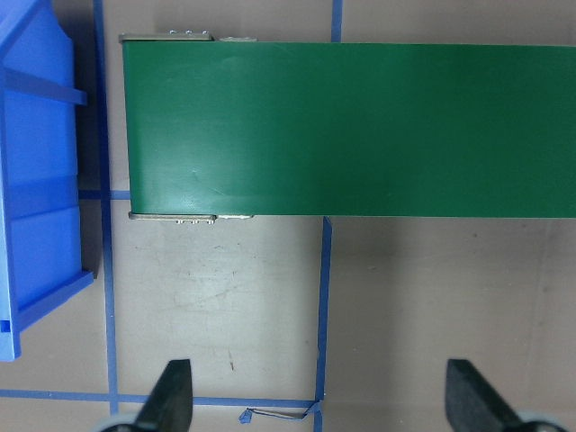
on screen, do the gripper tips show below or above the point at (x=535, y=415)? above
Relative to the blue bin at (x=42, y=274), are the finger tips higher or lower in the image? lower
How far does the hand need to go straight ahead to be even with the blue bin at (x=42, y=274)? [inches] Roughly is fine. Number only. 9
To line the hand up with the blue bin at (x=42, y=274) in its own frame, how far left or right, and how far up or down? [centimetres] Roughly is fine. left: 24 / down: 2
